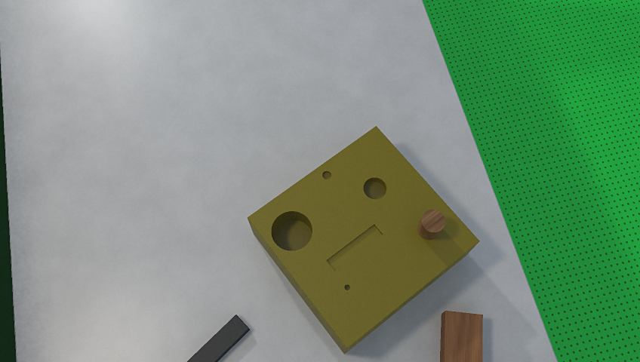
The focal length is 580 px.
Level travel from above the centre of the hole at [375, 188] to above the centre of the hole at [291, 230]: 4.3in
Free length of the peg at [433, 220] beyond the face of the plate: 1.2in
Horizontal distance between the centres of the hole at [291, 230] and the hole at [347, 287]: 3.6in
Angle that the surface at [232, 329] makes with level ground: 0°
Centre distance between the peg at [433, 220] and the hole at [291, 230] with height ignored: 6.2in
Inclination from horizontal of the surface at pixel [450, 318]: 0°
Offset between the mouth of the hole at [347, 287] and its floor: 0.2in
